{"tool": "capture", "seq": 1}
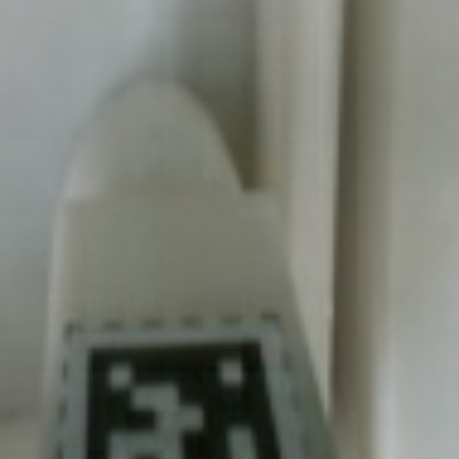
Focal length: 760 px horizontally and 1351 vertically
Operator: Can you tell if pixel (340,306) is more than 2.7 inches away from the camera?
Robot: yes
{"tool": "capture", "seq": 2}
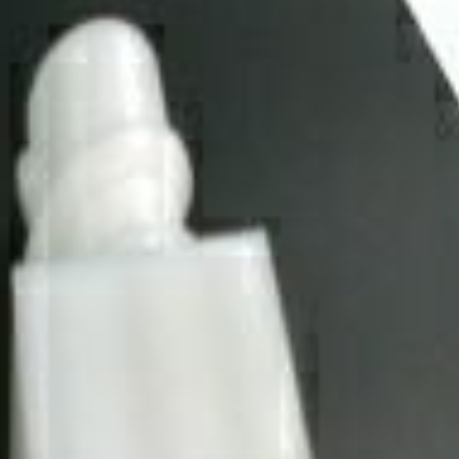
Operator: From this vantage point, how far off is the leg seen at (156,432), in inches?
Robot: 3.2
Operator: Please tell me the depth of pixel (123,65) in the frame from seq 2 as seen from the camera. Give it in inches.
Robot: 4.1
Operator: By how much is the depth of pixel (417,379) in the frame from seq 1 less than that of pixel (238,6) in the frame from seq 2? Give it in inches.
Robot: 0.9
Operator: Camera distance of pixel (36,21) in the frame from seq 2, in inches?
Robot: 5.4
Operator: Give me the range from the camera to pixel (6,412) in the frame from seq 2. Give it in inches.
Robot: 4.4
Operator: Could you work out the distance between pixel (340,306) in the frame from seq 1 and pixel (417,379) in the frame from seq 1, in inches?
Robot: 0.6
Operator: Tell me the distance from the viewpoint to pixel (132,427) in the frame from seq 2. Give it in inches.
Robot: 3.2
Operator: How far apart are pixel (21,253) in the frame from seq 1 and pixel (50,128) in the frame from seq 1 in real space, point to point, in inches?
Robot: 0.6
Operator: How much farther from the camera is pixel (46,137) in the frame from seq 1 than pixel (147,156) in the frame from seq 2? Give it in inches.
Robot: 1.3
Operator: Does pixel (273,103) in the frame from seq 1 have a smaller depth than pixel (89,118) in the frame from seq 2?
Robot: no
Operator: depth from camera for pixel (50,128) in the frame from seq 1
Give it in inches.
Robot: 5.2
